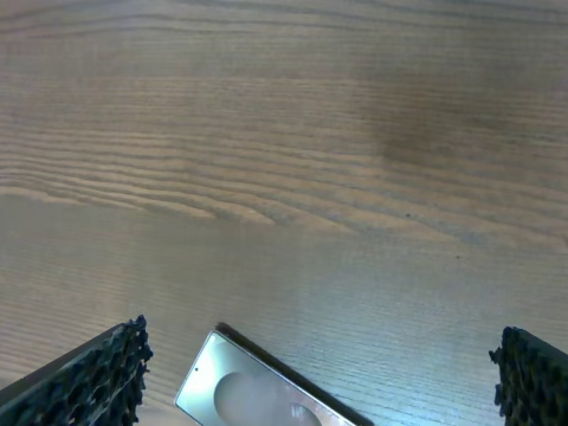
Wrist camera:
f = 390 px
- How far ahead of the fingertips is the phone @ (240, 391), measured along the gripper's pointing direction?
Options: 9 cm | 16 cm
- 16 cm
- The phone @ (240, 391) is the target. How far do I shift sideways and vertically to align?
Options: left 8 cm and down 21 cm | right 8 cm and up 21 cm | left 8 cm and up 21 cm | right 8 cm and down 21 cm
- left 8 cm and down 21 cm
